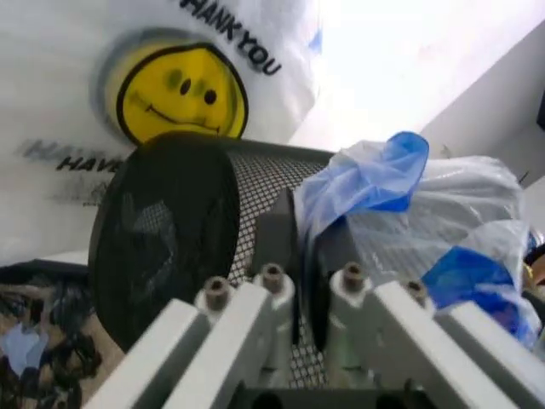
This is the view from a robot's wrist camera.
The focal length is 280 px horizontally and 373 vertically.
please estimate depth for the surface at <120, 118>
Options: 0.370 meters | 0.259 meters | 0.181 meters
0.259 meters
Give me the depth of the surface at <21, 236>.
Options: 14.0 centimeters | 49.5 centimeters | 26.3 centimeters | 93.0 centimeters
26.3 centimeters
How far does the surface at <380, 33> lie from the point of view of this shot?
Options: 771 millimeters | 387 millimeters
387 millimeters
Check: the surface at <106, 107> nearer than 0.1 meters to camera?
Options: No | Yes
No
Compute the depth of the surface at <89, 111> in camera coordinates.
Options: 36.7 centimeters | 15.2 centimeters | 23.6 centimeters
23.6 centimeters
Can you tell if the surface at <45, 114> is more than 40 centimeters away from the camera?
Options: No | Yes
No
